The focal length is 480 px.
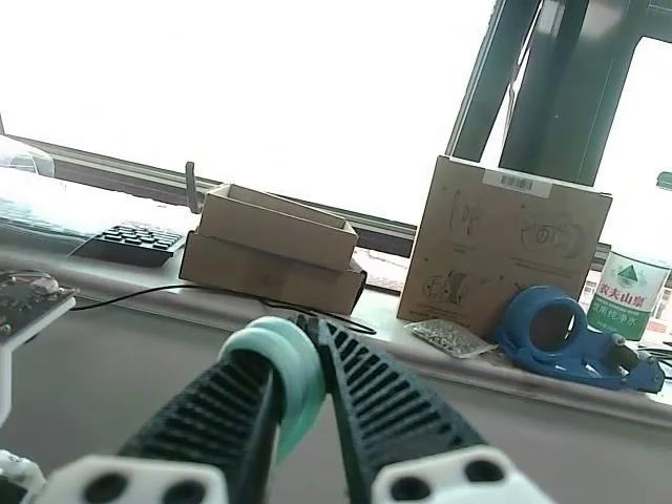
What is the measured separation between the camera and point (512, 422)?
1.691 feet

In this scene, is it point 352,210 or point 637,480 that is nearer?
point 637,480

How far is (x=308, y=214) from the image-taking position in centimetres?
64.5

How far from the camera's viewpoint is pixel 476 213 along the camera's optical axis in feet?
1.80

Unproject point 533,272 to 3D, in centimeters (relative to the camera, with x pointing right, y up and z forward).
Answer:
(23.6, -3.3, 55.8)

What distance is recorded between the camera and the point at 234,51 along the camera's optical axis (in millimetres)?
902

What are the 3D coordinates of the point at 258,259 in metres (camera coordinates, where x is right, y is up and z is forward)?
(-0.077, -0.016, 0.503)

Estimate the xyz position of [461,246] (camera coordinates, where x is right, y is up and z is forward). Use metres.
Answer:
(0.152, -0.002, 0.557)

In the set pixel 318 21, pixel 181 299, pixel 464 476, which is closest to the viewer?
pixel 464 476

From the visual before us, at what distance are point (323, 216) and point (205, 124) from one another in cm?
43.1

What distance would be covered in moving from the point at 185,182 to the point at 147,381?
50.4 cm

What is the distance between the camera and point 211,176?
969 mm

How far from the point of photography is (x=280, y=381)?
0.11 meters

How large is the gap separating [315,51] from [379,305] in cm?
53.4

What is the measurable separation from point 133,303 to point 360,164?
1.871ft

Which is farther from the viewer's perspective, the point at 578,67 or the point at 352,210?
the point at 352,210

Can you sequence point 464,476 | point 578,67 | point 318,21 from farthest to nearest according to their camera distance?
point 318,21 → point 578,67 → point 464,476

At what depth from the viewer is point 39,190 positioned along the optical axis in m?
0.70

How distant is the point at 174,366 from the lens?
513mm

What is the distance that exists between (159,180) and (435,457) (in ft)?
3.11

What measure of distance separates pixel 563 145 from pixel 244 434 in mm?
749

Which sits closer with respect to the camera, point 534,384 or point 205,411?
point 205,411

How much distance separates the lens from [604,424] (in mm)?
517
